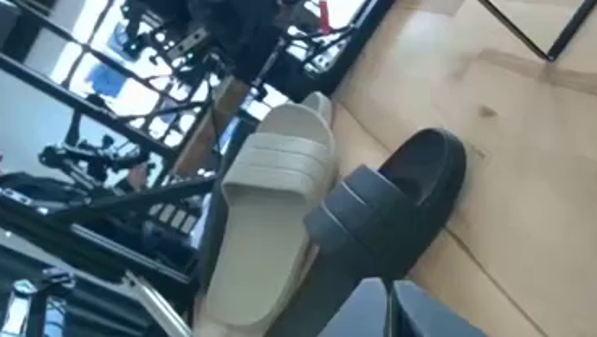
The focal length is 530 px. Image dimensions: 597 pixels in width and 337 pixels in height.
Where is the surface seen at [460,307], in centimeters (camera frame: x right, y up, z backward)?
(9.3, -7.9, -29.1)

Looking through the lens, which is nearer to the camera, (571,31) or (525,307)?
(525,307)

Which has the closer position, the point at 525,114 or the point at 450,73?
the point at 525,114

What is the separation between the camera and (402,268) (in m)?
0.358

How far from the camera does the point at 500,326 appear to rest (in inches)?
10.12

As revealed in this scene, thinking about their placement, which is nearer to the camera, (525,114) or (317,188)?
(525,114)

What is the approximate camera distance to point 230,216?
551 mm

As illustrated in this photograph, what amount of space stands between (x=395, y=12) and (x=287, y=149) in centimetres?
27.7

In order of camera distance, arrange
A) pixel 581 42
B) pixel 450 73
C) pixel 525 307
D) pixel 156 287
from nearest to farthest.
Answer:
pixel 525 307
pixel 581 42
pixel 450 73
pixel 156 287

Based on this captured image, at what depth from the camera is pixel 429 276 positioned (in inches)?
13.14

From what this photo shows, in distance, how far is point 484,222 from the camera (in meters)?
0.312

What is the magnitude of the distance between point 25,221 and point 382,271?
60.7 centimetres

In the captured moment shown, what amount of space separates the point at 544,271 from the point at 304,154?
0.330m

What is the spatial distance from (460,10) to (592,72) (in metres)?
0.237

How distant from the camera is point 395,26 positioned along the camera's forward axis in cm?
67.6

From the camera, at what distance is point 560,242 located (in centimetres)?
25.2

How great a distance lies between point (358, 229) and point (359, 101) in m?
0.297

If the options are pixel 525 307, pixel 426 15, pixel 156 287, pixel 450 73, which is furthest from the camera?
pixel 156 287

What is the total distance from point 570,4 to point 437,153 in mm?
136

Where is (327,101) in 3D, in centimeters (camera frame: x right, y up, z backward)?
(4.1, 8.9, -72.5)

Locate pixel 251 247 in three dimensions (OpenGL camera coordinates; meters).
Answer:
(-0.047, -0.081, -0.547)

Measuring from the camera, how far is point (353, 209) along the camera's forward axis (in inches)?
14.87

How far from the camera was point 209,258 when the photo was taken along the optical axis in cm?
69.2
